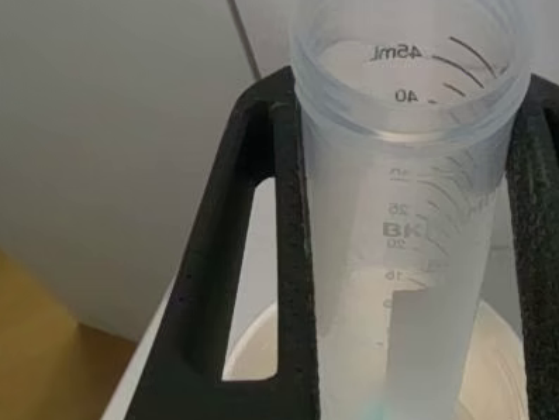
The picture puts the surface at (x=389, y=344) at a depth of 14.6 centimetres.
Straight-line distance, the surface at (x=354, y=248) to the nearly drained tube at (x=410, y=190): 1.6 centimetres.
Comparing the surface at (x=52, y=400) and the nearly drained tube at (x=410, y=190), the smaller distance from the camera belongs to the nearly drained tube at (x=410, y=190).
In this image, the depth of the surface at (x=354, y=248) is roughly 13.0 centimetres.
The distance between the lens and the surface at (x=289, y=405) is 8.0 centimetres.
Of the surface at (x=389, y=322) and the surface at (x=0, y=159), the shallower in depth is the surface at (x=389, y=322).
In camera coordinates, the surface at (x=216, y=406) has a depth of 8.0 centimetres.
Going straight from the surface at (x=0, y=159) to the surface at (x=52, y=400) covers 48.4 centimetres.
